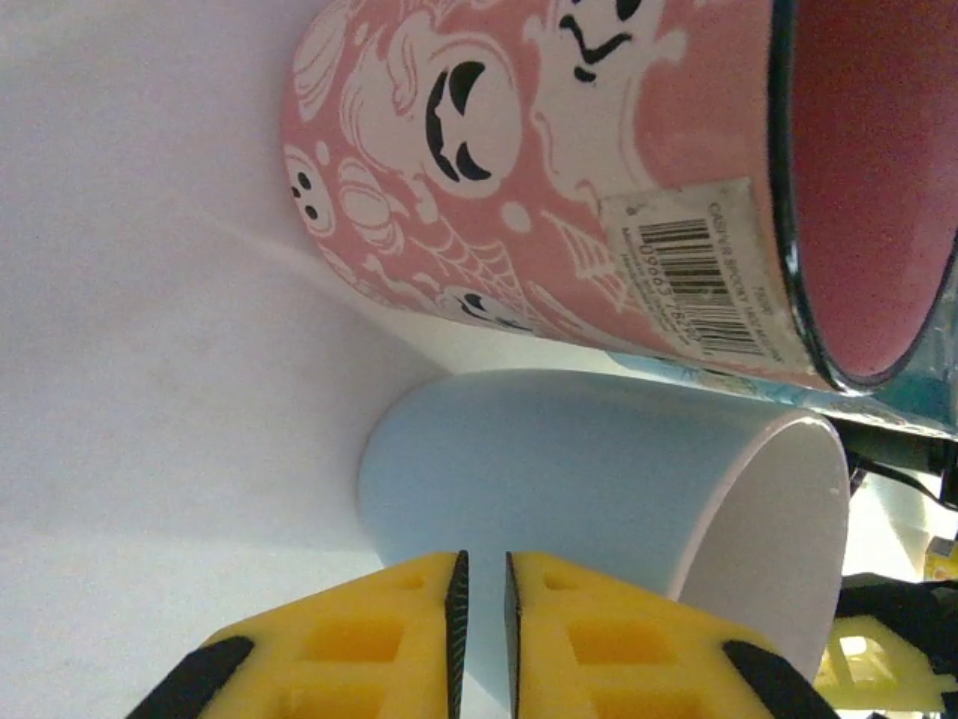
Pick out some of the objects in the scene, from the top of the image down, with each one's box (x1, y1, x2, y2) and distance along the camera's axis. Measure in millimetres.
- pink ghost mug: [281, 0, 958, 391]; 56 mm
- light blue cup: [359, 371, 847, 703]; 151 mm

